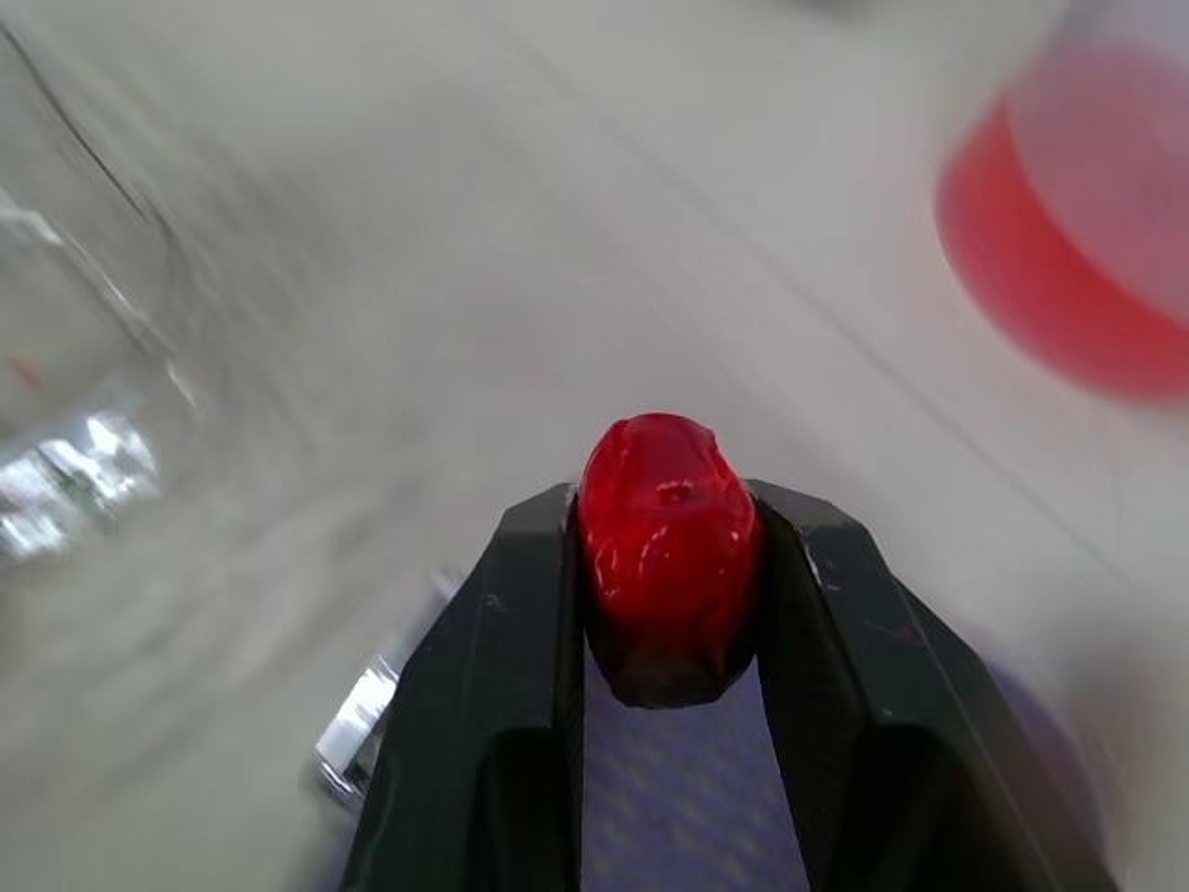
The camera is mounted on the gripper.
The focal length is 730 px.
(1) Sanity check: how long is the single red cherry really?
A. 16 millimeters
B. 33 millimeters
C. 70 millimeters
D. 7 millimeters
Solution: B. 33 millimeters
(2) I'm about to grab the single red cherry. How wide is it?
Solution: 19 millimeters
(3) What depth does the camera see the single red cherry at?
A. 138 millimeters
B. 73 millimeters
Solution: B. 73 millimeters
